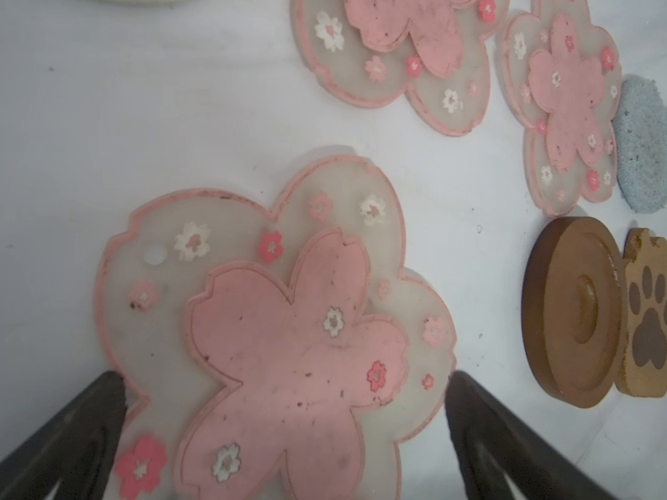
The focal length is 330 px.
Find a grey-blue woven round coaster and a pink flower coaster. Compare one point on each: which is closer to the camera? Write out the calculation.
Grey-blue woven round coaster: pixel (644, 130), depth ~ 27.0 cm
Pink flower coaster: pixel (278, 344), depth ~ 12.0 cm
Depths: 12.0 < 27.0
Answer: pink flower coaster
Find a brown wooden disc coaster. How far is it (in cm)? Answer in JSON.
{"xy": [575, 284], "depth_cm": 20.6}
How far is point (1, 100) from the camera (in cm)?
8.8
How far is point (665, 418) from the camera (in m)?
0.286
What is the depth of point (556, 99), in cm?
21.7
